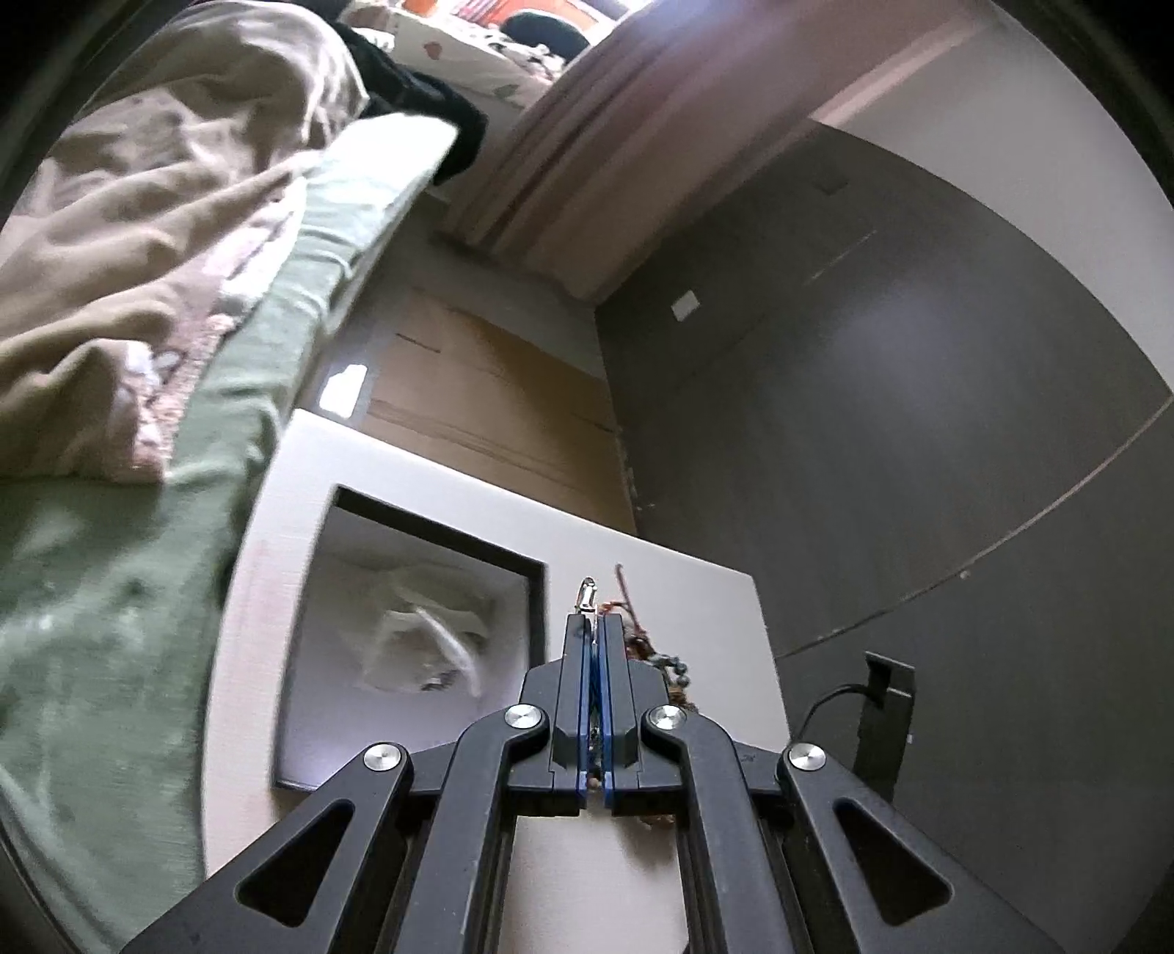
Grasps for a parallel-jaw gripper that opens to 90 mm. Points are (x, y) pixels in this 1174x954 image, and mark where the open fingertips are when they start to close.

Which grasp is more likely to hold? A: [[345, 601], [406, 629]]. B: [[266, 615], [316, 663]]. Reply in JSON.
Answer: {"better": "B", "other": "misses"}

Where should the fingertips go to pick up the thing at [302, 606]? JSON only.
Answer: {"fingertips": [[263, 627], [320, 653]]}

